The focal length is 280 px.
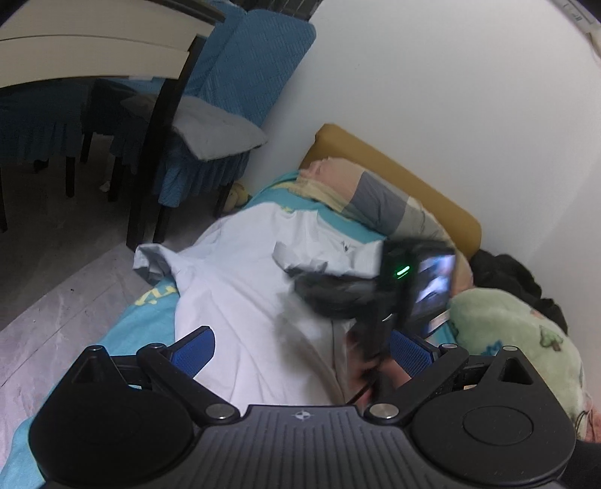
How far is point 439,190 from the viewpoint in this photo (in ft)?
3.559

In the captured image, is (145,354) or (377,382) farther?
(377,382)

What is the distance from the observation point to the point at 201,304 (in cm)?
30.6

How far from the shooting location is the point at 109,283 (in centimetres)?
67.0

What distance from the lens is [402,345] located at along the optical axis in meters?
0.120

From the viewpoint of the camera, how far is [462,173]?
1027 millimetres

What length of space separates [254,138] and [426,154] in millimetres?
700

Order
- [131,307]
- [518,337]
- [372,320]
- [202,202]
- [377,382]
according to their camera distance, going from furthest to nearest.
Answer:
[202,202] > [518,337] > [131,307] > [377,382] > [372,320]

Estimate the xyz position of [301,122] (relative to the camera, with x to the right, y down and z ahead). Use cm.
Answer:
(-1.4, -59.8, 110.5)

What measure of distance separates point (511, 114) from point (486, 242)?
0.618 meters

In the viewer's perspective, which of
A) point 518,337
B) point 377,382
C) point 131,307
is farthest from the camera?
point 518,337

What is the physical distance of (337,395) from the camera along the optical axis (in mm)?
303

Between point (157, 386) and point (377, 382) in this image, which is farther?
point (377, 382)

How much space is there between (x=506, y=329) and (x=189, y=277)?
0.588 meters

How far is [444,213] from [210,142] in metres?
0.899

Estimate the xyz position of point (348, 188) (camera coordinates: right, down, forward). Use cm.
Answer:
(12.0, -19.9, 74.4)

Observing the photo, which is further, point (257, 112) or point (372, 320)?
point (257, 112)

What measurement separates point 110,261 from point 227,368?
27.96 inches

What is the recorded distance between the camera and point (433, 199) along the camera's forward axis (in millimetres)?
1022

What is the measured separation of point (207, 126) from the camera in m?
0.716

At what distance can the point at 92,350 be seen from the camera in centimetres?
7.8

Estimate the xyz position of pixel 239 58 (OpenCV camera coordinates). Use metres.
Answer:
(-0.255, -0.797, 0.865)

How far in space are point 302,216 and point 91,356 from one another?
0.520 m
